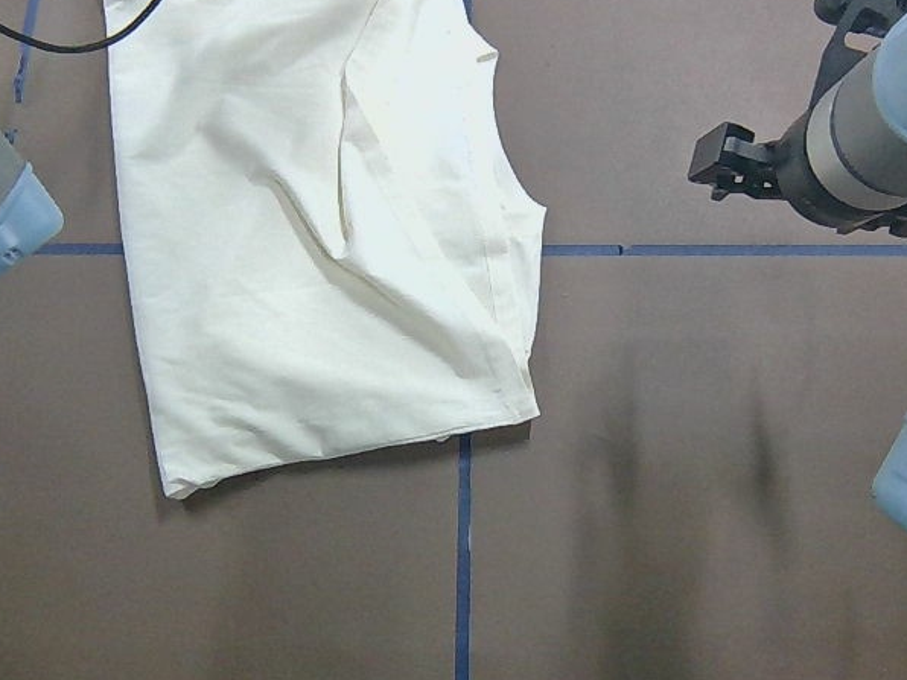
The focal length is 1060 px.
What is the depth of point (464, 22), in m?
0.973
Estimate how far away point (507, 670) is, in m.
0.780
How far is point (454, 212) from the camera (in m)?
0.902
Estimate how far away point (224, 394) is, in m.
0.826
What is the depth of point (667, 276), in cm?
89.1
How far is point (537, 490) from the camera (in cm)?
82.6
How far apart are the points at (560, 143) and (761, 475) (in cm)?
33.7
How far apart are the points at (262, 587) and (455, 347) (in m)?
0.238
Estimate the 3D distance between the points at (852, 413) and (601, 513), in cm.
22.1
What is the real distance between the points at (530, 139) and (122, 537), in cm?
47.4
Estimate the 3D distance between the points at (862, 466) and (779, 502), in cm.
7.1
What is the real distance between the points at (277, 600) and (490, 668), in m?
0.166
